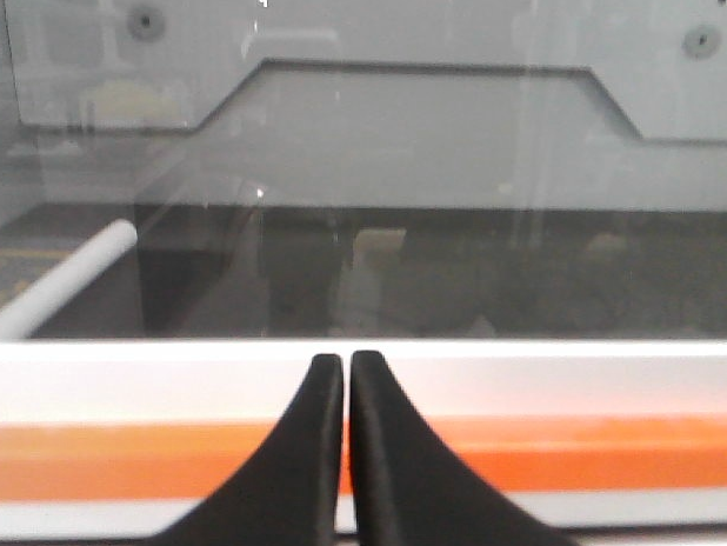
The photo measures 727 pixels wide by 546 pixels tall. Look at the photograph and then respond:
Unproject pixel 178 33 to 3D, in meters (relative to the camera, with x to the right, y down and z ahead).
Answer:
(-0.284, -0.368, 0.869)

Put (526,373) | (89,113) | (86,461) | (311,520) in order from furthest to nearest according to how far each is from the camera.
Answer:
(89,113) → (526,373) → (86,461) → (311,520)

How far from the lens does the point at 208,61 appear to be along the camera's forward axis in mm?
856

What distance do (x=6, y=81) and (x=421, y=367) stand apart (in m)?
0.845

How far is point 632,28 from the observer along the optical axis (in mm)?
896

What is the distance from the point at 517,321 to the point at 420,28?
1.637 ft

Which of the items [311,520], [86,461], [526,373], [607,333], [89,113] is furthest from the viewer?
[89,113]

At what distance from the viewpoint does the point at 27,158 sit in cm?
89.0

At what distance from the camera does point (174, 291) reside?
628 millimetres

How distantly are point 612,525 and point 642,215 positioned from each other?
0.804 meters

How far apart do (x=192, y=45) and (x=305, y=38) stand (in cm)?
17.3

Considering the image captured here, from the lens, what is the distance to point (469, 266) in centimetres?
71.6

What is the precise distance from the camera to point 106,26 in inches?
33.42

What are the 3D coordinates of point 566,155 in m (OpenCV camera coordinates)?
(0.345, -0.200, 0.993)

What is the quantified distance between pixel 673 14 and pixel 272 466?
104.6 cm

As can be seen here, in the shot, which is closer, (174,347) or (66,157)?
(174,347)

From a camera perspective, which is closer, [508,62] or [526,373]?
[526,373]

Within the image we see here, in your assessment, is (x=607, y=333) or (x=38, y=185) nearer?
(x=607, y=333)

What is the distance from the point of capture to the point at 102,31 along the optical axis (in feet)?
2.786

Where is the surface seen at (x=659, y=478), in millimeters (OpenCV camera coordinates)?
(130, 90, 266)

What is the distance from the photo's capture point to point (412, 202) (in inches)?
38.48

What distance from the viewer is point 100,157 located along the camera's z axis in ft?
2.960

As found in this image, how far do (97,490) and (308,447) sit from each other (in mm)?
202
